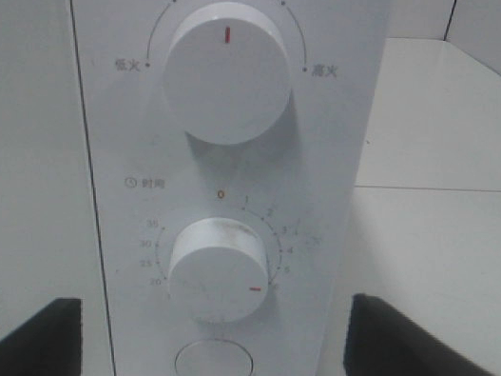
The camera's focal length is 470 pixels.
(1) need width of the timer knob at (219, 267)
Use metres. Digits only.
Solution: 0.036
(2) From where the camera stands, is the timer knob at (219, 267) or the round button closer?
Solution: timer knob
(3) Estimate depth: the power knob at (226, 71). Use metres. Digits only.
Solution: 0.136
